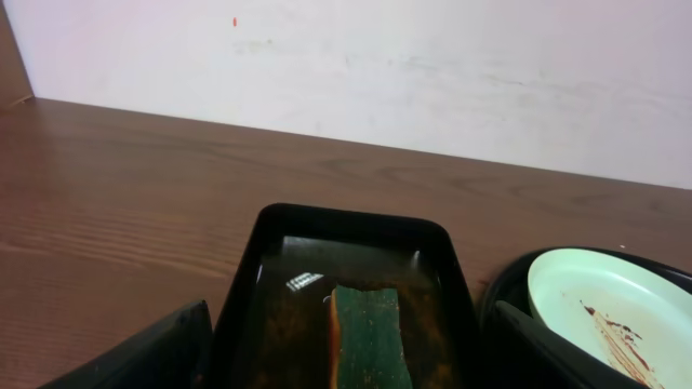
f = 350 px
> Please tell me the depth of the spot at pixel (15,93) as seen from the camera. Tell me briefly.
Around 57.2 cm.
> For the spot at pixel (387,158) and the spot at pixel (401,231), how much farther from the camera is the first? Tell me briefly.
The spot at pixel (387,158) is 21.3 cm farther back.
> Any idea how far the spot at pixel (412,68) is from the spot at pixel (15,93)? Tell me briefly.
They're about 64.8 cm apart.
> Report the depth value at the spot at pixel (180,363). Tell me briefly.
Depth: 8.0 cm.
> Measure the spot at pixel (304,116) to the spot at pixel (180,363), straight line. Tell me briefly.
Best guess: 54.5 cm.
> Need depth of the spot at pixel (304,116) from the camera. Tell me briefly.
Approximately 59.5 cm.
